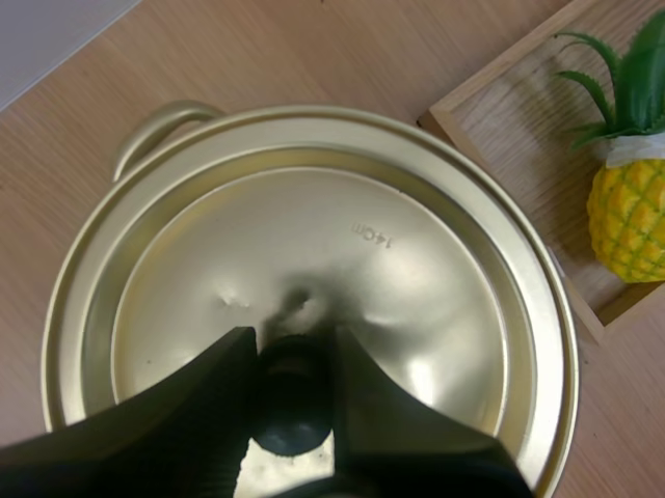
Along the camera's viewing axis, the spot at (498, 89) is 0.228 metres out.
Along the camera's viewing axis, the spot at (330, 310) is 0.140 metres out.
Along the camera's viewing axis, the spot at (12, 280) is 0.232 metres out.
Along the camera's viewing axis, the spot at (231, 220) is 0.140 metres out.
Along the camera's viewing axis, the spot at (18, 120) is 0.227 metres out.
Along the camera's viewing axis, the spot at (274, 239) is 0.140 metres out.
